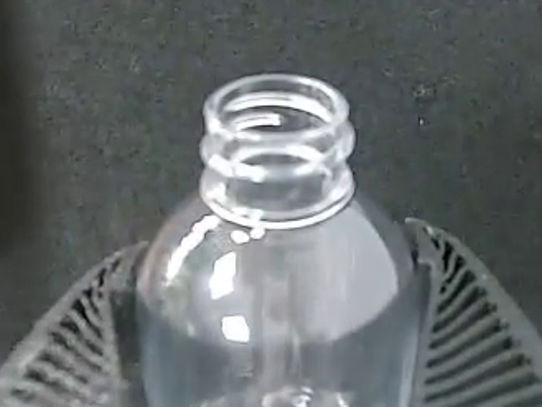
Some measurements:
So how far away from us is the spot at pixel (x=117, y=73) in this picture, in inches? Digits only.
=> 10.4
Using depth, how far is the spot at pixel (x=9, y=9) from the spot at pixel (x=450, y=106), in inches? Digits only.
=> 6.5
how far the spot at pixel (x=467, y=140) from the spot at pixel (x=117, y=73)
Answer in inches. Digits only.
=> 4.8
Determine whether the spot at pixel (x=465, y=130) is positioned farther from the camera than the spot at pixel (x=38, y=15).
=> No.
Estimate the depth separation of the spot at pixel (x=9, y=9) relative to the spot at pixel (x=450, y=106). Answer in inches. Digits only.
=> 1.5
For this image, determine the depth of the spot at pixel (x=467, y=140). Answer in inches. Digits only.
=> 9.3
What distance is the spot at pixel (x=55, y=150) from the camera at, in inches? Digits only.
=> 10.2
